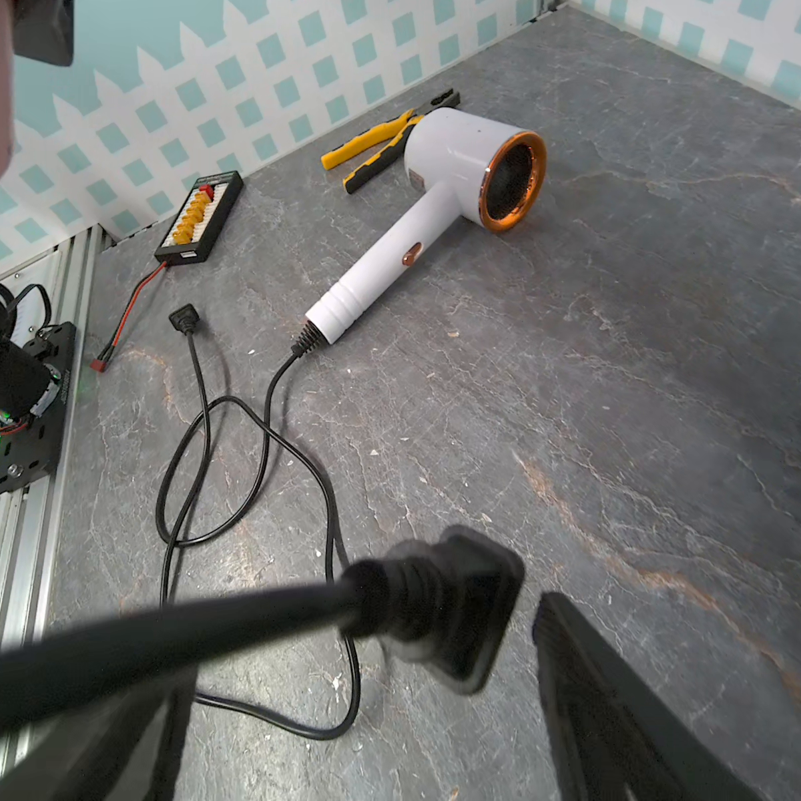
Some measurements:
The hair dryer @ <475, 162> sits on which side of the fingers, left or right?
Easy: right.
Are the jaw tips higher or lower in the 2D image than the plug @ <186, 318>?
The jaw tips are lower in the 2D image.
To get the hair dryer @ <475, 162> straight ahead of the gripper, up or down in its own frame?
You'd move up.
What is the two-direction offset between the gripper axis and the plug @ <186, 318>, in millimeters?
Shift 174 mm to the left and 55 mm down.
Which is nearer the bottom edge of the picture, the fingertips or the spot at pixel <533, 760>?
The spot at pixel <533, 760> is nearer the bottom of the picture than the fingertips.
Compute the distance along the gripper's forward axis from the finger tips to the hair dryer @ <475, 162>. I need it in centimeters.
The hair dryer @ <475, 162> is 33.7 cm ahead.
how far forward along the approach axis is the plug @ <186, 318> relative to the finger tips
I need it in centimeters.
Still 36.8 cm.
